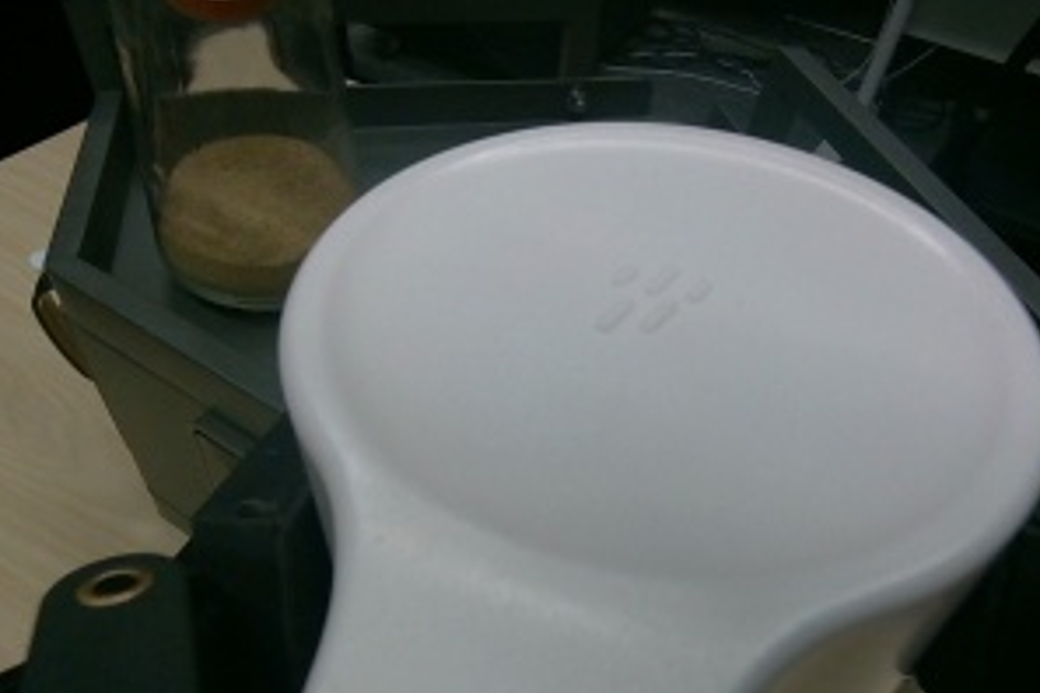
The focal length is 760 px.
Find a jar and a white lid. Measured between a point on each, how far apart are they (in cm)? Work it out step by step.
Jar: at (222, 26), depth ≈ 16.2 cm
White lid: at (667, 372), depth ≈ 7.2 cm
Difference across the image ≈ 11.0 cm
Depth difference = 16.2 - 7.2 = 9.0 cm
Total distance = √(difference across the image² + depth difference²) = √(11.0² + 9.0²) = 14.2 cm
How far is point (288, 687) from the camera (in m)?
0.072
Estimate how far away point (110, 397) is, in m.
0.234
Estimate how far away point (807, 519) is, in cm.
6.2
